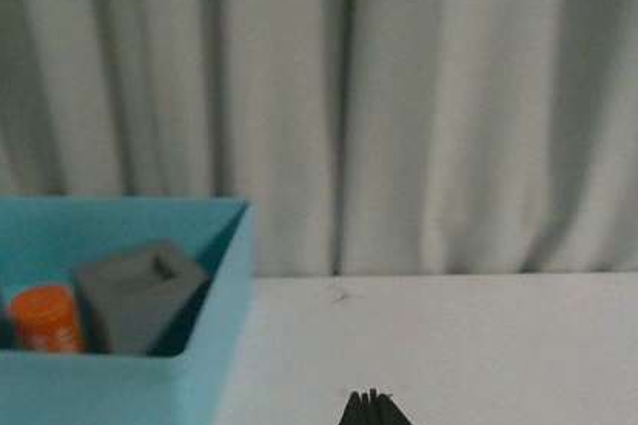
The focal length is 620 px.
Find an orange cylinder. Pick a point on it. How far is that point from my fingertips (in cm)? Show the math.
Where the fingertips would meet: at (343, 406), depth: about 10.0 cm
Orange cylinder: at (42, 311), depth: about 44.6 cm
Forward = object depth - fingertip depth = 44.6 - 10.0 = 34.6 cm
Right of the fingertips: about -19.2 cm
Down from the fingertips: about 0.9 cm
Straight-line distance = sqrt(forward^2 + right^2 + down^2) = sqrt(34.6^2 + (-19.2)^2 + 0.9^2) = 39.6 cm
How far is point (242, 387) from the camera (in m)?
0.49
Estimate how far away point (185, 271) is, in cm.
48.0
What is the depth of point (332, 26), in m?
0.50
